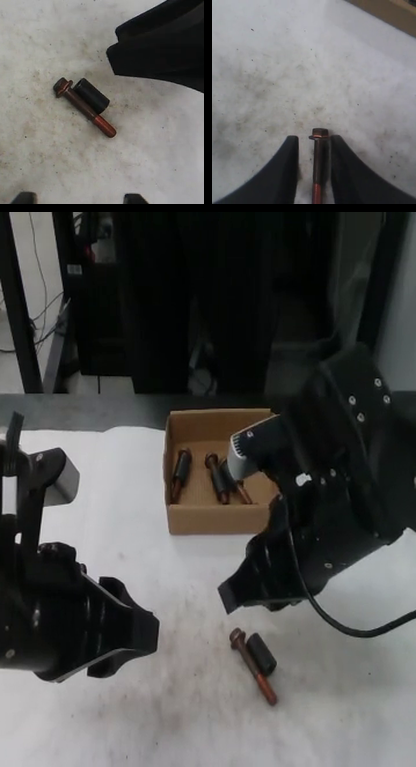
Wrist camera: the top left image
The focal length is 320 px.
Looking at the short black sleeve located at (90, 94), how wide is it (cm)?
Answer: 1.6 cm
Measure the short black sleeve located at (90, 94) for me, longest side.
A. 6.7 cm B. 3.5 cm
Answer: B
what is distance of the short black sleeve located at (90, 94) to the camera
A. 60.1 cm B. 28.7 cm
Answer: B
